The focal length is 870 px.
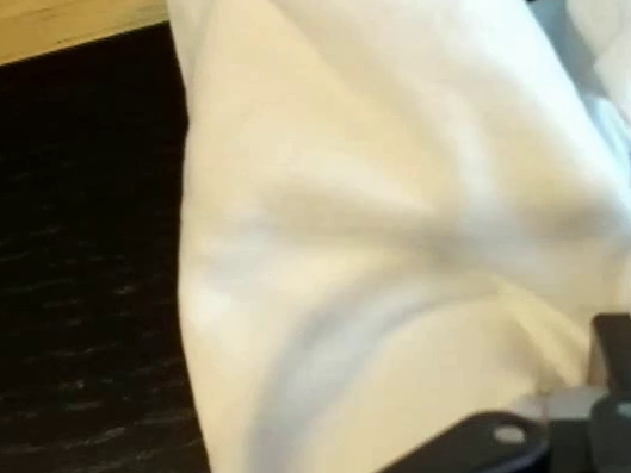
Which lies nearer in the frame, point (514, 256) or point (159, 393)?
point (514, 256)

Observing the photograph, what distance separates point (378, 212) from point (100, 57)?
0.129m

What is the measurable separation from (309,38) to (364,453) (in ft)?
0.273

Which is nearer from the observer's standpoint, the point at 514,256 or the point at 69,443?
the point at 514,256

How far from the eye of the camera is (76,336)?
23.7cm

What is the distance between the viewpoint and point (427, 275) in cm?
17.4

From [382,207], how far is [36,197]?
0.121 m

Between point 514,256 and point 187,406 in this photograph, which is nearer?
point 514,256

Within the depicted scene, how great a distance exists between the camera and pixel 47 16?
1.377m

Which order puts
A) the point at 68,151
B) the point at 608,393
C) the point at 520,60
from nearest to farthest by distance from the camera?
the point at 608,393, the point at 520,60, the point at 68,151

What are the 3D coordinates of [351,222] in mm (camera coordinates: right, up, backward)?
(7, 3, -176)

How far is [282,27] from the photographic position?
183mm

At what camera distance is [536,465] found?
0.115m

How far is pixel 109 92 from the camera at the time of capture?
26.5 centimetres

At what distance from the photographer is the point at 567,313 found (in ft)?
0.541

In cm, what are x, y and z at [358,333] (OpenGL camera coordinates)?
(0.9, -1.9, -17.6)

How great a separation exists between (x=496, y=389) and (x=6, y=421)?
0.427ft

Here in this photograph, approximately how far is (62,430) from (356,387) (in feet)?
0.290

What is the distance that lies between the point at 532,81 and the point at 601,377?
0.189 ft

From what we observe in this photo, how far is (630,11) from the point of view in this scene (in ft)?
0.571

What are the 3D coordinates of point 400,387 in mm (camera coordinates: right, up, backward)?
(17, -30, -172)

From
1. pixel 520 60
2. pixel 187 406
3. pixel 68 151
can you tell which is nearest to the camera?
pixel 520 60

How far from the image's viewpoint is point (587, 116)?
0.163 meters
